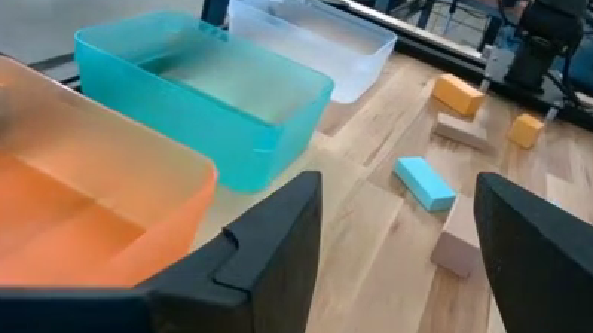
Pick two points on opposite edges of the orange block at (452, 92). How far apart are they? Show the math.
Real size ≈ 6.6 cm
Opposite edges: (436, 82), (478, 107)
Apparent size = √((478 - 436)² + (107 - 82)²) = 49 px
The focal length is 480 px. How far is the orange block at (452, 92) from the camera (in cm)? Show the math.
Depth = focal length · real size / apparent size = 480 · 6.6 / 49 = 64.7 cm
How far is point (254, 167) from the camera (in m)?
0.351
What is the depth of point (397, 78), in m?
0.672
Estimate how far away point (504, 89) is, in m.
0.737
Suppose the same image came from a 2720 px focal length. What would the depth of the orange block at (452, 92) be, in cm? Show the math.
Depth = focal length · real size / apparent size = 2720 · 6.6 / 49 = 366.4 cm
